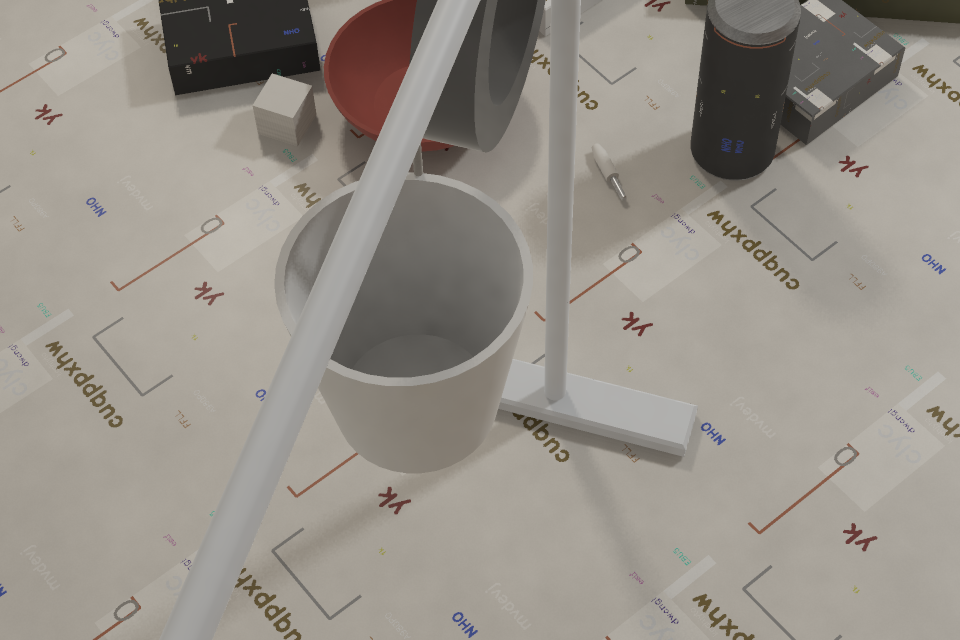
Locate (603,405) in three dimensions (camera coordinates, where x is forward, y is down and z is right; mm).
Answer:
(1021, 48, 70)

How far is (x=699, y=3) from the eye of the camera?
1.199 metres

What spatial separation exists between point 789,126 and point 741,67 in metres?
0.119

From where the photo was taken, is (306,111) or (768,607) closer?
(768,607)

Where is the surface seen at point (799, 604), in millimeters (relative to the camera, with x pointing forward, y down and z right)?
(965, 153, 171)

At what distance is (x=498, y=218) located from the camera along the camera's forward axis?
567mm

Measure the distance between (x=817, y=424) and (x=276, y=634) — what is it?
0.326 metres

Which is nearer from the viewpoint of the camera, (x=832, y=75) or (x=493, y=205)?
(x=493, y=205)

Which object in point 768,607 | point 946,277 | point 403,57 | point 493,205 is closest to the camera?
point 493,205

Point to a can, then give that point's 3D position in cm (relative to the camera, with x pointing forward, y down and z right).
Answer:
(743, 85), at (104.1, -13.6, 15.2)

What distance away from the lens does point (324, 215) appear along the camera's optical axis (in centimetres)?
57.2

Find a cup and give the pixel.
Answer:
[418,321]

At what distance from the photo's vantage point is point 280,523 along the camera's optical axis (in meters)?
0.998

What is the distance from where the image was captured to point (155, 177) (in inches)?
44.55

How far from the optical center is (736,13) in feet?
3.338

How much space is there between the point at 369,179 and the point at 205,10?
0.678m

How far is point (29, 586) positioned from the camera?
3.215ft

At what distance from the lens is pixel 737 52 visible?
1.019 meters

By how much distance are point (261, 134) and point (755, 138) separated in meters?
0.312
